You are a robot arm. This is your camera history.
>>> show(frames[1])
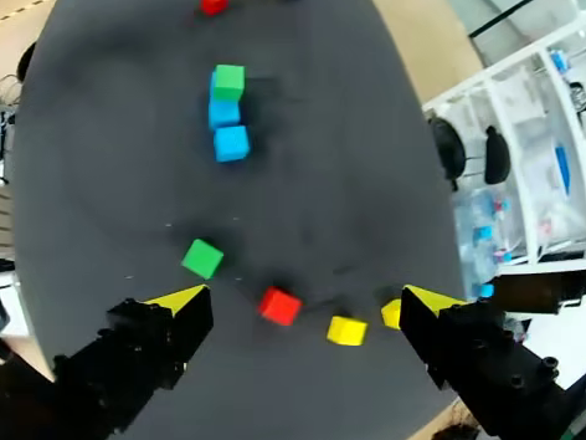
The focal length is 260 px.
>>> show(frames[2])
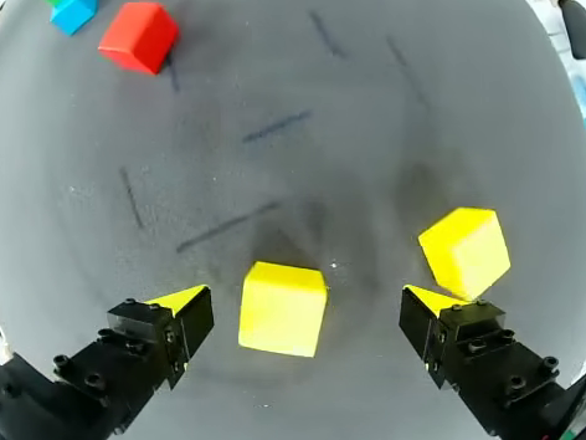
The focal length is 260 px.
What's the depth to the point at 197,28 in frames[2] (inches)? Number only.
4.4

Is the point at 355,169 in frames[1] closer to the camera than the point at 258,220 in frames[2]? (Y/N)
N

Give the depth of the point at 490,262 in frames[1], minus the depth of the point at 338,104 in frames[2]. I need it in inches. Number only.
36.1

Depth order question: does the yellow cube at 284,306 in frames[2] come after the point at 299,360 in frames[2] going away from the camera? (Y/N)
N

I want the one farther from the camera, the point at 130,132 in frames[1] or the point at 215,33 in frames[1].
point at 215,33 in frames[1]

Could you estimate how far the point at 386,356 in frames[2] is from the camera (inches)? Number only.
5.0

